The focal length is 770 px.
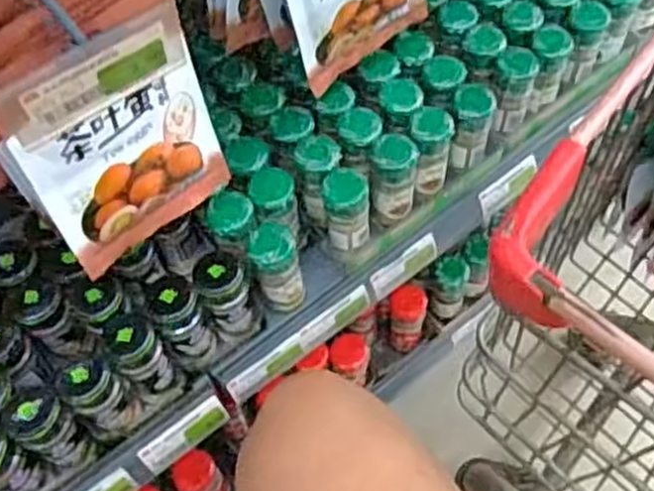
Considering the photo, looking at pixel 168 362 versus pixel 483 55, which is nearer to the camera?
pixel 168 362

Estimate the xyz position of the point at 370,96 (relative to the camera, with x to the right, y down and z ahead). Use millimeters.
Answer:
(40, -137, 701)

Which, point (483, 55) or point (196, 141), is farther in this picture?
point (483, 55)

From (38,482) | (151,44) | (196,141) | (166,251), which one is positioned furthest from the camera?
(166,251)

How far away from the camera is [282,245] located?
0.65m

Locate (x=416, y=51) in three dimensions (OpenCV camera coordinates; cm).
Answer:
(8.6, -18.5, 72.4)

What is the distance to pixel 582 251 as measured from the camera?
65.5 centimetres

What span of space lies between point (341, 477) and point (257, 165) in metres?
0.32

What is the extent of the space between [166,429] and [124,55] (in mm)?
390

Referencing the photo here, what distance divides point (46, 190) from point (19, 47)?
89 millimetres

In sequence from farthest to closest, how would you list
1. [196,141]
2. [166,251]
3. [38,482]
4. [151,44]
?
1. [166,251]
2. [38,482]
3. [196,141]
4. [151,44]

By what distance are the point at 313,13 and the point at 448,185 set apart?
0.25 m

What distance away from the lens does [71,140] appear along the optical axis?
47.4 cm

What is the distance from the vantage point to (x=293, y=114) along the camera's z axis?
700 millimetres

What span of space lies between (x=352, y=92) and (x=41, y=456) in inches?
15.74

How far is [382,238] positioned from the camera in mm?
734

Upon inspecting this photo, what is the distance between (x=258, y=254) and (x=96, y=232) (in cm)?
15.0

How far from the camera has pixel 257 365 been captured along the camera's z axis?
71.8cm

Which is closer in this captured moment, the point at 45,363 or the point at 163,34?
the point at 163,34

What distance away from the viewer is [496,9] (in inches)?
29.28

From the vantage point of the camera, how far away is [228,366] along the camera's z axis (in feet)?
2.30

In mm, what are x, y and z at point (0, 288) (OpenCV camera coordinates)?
(-265, 34, 643)

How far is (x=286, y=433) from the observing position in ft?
1.58
